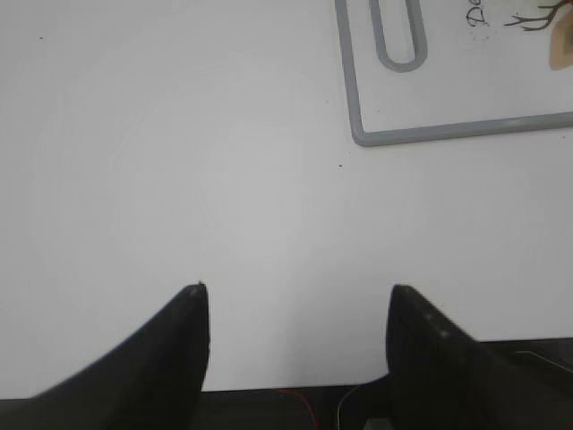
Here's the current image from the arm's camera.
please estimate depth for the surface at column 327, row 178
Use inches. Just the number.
13.3
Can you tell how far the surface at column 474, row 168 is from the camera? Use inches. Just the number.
13.2
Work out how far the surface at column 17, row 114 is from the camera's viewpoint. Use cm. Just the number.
36.3
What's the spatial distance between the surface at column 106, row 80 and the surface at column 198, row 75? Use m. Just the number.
0.076
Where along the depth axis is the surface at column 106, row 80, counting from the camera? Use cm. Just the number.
36.6
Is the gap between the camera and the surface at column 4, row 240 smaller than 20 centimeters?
no
